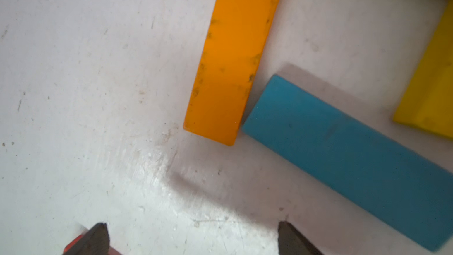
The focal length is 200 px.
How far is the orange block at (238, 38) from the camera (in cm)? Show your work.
Physical size ≈ 2.8 cm
Edges: (208, 29), (263, 46)
Apparent size = √((263 − 208)² + (46 − 29)²) = 58 px
Distance = focal length × physical size / apparent size = 200 × 2.8 / 58 = 9.7 cm
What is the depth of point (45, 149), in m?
0.15
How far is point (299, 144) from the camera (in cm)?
9.2
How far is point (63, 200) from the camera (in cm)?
15.5
